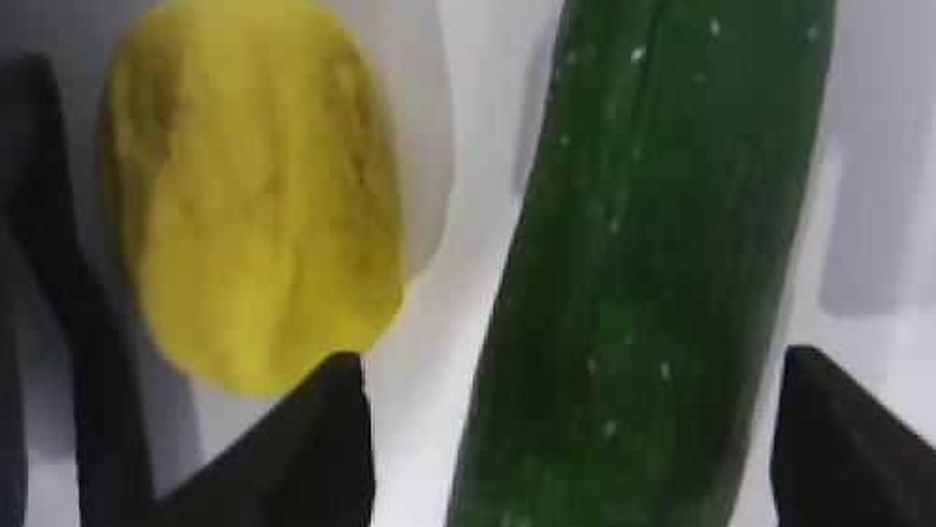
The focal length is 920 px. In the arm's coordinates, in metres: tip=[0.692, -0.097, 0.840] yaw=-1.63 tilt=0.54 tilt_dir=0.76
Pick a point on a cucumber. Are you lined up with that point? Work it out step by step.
Cucumber: pixel (564, 518)
Spot straight below the gripper: (676, 339)
Error right in the image ≈ 0.004 m
Error up in the image ≈ -0.010 m
Image right, in the arm's axes = (cos(yaw), sin(yaw)) = (cos(-1.63), sin(-1.63)) = (-0.059, -0.998)
Image up, in the arm's axes = (-sin(yaw), cos(yaw)) = (0.998, -0.059)
Move = error right × image right + error up × image up = 0.004 × (-0.059, -0.998) + (-0.010) × (0.998, -0.059) = (-0.010, -0.003) m
Goal = tip + move = (0.692, -0.097) + (-0.010, -0.003) = (0.682, -0.100) m
Length of the move = √((-0.010)² + (-0.003)²) = 0.010 m
Lined up (within 0.02 m)? 0.010 < 0.02, so yes
